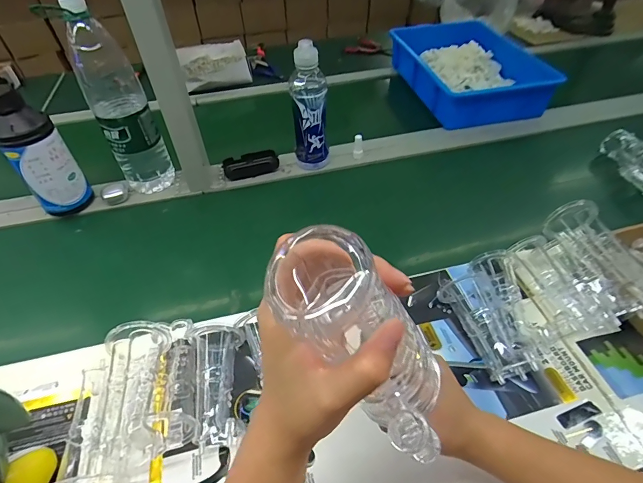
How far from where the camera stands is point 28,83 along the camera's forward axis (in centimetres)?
117.6

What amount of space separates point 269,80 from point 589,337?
1.02 meters

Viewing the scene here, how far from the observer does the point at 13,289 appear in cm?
79.0

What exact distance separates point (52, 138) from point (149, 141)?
14.7 centimetres

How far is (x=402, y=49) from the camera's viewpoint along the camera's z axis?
105.2 cm

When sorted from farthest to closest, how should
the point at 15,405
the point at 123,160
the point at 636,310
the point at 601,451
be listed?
1. the point at 123,160
2. the point at 636,310
3. the point at 601,451
4. the point at 15,405

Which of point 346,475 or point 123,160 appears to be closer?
point 346,475

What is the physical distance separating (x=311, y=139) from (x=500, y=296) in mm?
441

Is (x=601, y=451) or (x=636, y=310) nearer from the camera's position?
(x=601, y=451)

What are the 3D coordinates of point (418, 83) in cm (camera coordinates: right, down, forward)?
(25.3, -41.1, 99.1)

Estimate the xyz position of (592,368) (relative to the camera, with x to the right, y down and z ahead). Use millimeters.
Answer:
(328, 154, 461)

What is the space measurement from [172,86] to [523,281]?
0.60 metres

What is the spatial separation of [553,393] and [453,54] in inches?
36.26

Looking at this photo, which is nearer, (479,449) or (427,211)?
(479,449)

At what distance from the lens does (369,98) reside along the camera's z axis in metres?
1.19

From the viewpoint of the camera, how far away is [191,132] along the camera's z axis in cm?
65.5

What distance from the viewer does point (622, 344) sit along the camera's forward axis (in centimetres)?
48.5

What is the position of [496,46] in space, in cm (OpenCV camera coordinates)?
(47.4, -52.8, 103.3)

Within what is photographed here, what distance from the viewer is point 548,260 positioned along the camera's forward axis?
0.53 m

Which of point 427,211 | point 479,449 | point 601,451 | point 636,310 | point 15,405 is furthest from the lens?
point 427,211

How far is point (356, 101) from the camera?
1233 mm

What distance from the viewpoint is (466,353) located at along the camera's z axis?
1.603 feet

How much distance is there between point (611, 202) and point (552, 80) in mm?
329
